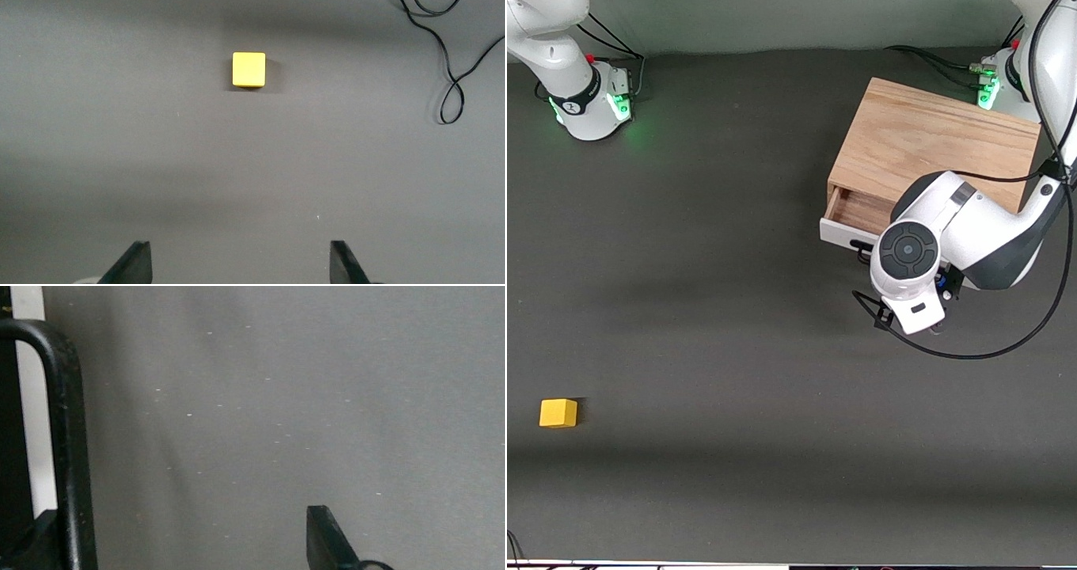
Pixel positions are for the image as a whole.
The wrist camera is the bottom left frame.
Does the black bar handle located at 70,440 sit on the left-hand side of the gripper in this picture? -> yes
